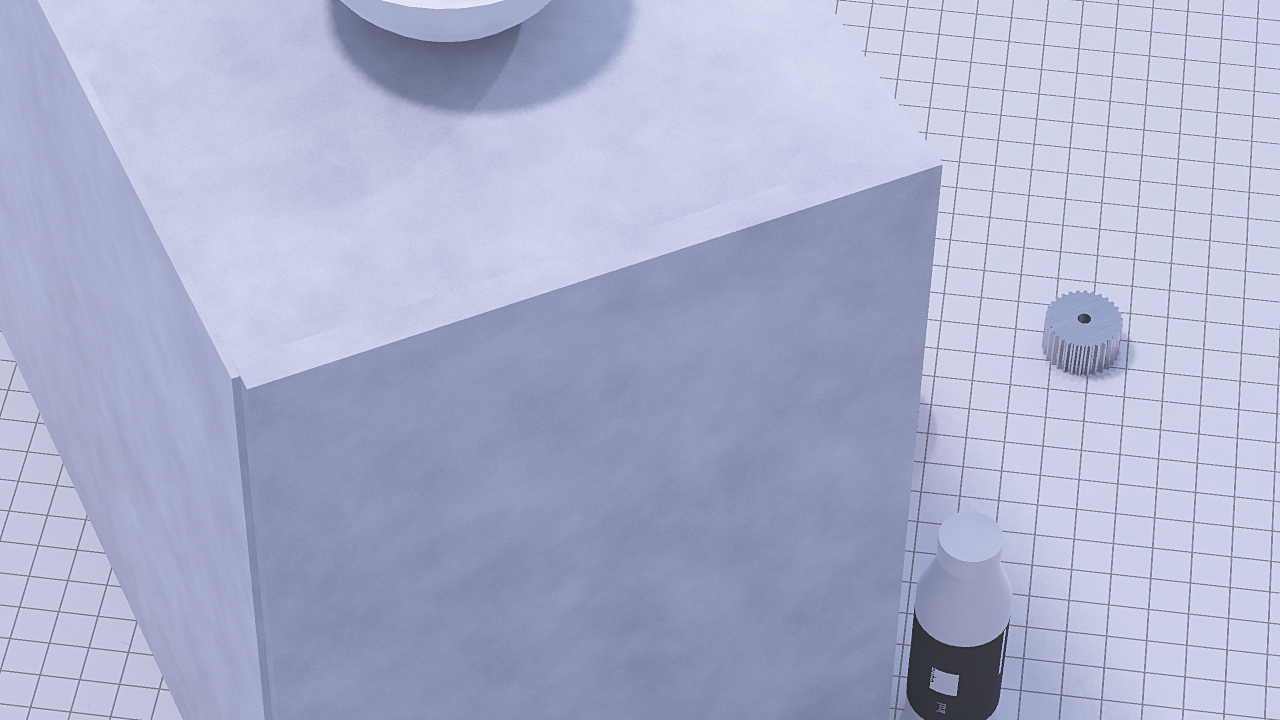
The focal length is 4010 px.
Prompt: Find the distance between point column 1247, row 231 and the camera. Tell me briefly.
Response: About 2.15 meters from the camera.

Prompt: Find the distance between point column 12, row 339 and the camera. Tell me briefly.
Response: About 2.07 meters from the camera.

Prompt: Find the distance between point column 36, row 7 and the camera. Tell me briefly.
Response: About 1.70 meters from the camera.

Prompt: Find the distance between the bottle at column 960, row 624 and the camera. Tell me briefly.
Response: About 1.85 meters from the camera.

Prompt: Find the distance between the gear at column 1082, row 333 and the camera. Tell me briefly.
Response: About 2.07 meters from the camera.

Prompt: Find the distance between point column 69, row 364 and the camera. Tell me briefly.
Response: About 1.92 meters from the camera.

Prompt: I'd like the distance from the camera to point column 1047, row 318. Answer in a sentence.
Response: That's 2.08 meters.

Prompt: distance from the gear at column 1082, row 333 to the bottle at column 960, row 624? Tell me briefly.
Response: ~0.27 meters

